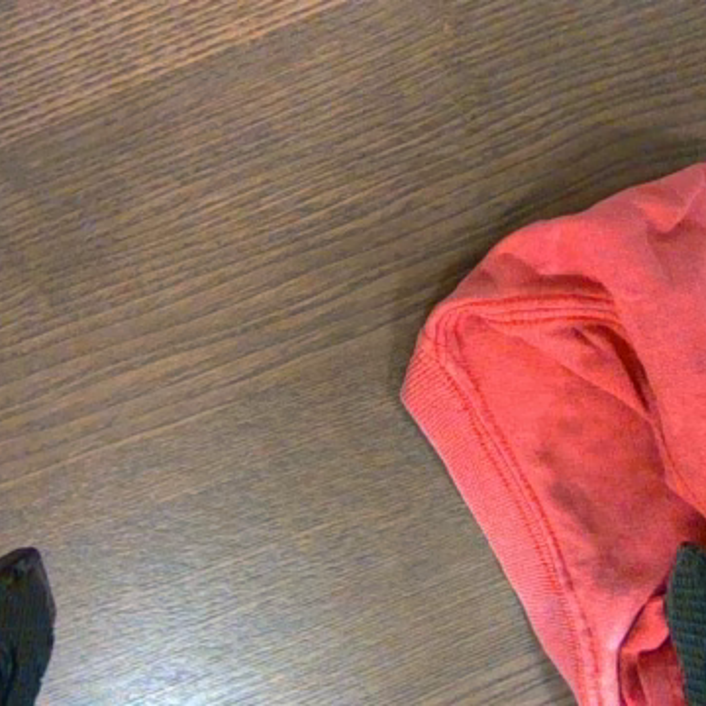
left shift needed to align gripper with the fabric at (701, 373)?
No
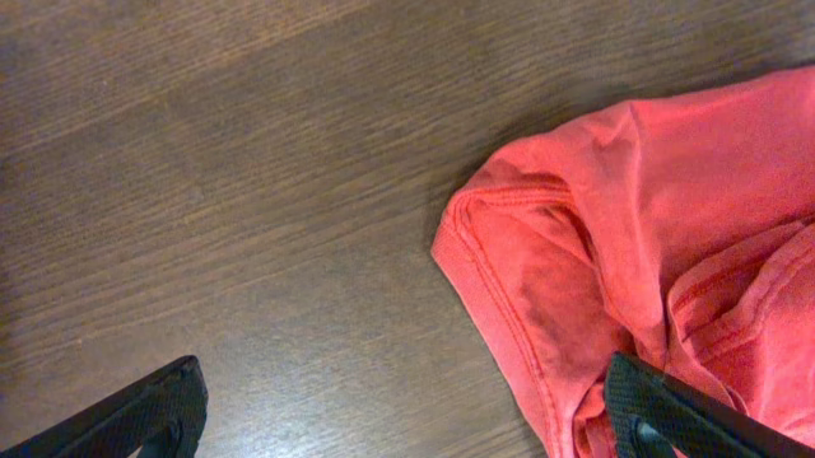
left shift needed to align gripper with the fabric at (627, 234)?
No
